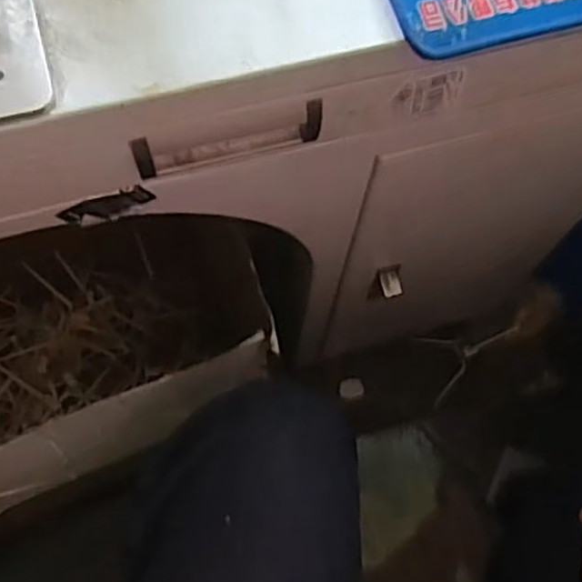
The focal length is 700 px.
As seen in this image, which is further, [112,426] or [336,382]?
[336,382]

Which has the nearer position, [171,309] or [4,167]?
[4,167]

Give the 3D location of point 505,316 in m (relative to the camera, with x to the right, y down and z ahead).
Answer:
(0.333, 0.041, 1.084)

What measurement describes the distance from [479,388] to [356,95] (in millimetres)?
791

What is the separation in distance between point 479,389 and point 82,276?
62.1 cm

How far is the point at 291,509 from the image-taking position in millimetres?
447

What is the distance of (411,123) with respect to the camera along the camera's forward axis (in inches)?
17.59

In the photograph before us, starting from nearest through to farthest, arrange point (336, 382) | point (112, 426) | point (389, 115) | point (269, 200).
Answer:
point (389, 115) < point (269, 200) < point (112, 426) < point (336, 382)

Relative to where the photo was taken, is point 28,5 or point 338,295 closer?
point 28,5

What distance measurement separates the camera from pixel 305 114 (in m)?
0.40

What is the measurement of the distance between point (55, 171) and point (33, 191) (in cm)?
2.1

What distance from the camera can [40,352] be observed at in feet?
2.66

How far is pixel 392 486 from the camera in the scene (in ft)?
2.96

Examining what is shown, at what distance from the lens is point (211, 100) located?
37.1 centimetres

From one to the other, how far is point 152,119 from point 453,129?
0.21m

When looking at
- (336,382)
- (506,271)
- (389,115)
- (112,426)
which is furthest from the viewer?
(336,382)

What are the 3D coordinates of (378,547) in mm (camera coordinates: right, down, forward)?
(112, 326, 879)

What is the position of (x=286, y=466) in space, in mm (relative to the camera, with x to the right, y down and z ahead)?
(-2, 114, 454)

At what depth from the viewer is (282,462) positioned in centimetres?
45.5

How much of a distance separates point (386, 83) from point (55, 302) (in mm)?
582

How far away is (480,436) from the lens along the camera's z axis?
3.085ft

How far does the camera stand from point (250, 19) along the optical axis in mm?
371

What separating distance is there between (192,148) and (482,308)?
683mm
